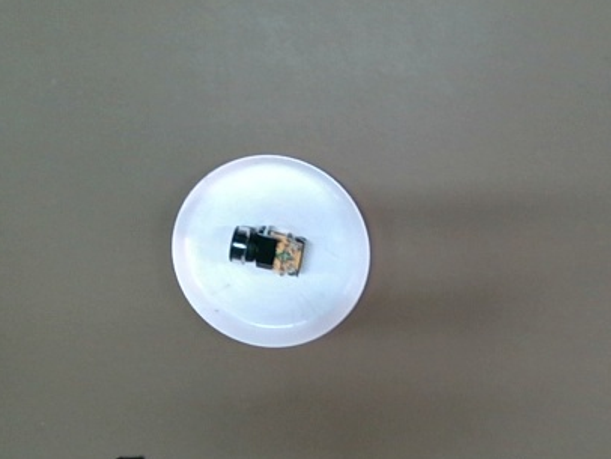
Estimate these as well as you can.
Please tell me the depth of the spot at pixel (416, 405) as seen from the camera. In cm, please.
58.3cm or so.
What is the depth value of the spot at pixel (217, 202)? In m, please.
The camera is 0.555m from the spot at pixel (217, 202).
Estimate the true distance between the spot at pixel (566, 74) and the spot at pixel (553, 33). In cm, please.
I get 3.7cm.
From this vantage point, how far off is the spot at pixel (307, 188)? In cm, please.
Roughly 54.4cm from the viewpoint.
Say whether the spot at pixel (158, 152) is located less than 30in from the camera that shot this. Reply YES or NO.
YES
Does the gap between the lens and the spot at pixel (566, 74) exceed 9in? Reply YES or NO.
YES
